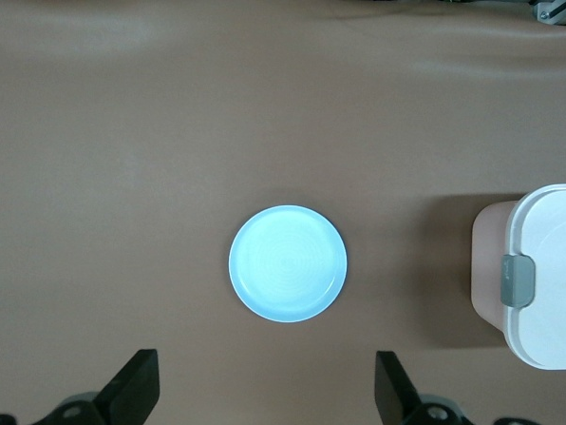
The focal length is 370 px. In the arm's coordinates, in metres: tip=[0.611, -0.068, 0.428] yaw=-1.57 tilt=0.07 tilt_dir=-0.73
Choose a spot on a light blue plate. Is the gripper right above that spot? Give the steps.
Light blue plate: at (288, 261)
Where the gripper would land: (272, 261)
Gap right in the image: about 0.025 m
Gap up in the image: about -0.002 m
Image right, in the arm's axes = (cos(yaw), sin(yaw)) = (cos(-1.57), sin(-1.57)) = (0.001, -1.000)
Image up, in the arm's axes = (-sin(yaw), cos(yaw)) = (1.000, 0.001)
Move = gap right * image right + gap up * image up = 0.025 * (0.001, -1.000) + (-0.002) * (1.000, 0.001) = (-0.002, -0.025) m
Goal = tip + move = (0.611, -0.068) + (-0.002, -0.025) = (0.609, -0.093) m
Length of the move = sqrt((-0.002)^2 + (-0.025)^2) = 0.025 m
Lined up (within 0.02 m)? 0.025 >= 0.02, so no
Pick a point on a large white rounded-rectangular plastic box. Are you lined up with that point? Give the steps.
Large white rounded-rectangular plastic box: at (530, 275)
Where the gripper would land: (272, 261)
Gap right in the image: about 0.319 m
Gap up in the image: about -0.009 m
Image right, in the arm's axes = (cos(yaw), sin(yaw)) = (cos(-1.57), sin(-1.57)) = (0.001, -1.000)
Image up, in the arm's axes = (-sin(yaw), cos(yaw)) = (1.000, 0.001)
Move = gap right * image right + gap up * image up = 0.319 * (0.001, -1.000) + (-0.009) * (1.000, 0.001) = (-0.009, -0.319) m
Goal = tip + move = (0.611, -0.068) + (-0.009, -0.319) = (0.602, -0.387) m
Length of the move = sqrt((-0.009)^2 + (-0.319)^2) = 0.319 m
Lined up (within 0.02 m)? 0.319 >= 0.02, so no
